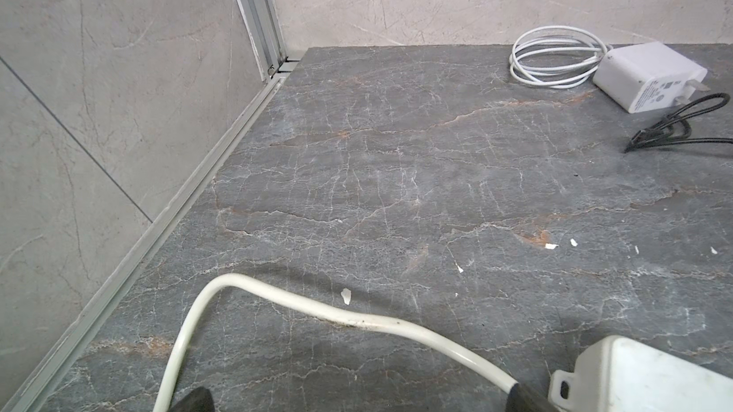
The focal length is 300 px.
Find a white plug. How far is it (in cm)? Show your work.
Position in the image: (649, 78)
Endpoints: (644, 43), (655, 109)
Size in the image = √((655 - 644)² + (109 - 43)²) = 67 px
Physical size ≈ 5.6 cm
Distance = focal length × physical size / size in the image = 300 × 5.6 / 67 = 25.1 cm
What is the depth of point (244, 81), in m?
0.417
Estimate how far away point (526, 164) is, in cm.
22.9
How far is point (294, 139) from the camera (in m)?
0.284
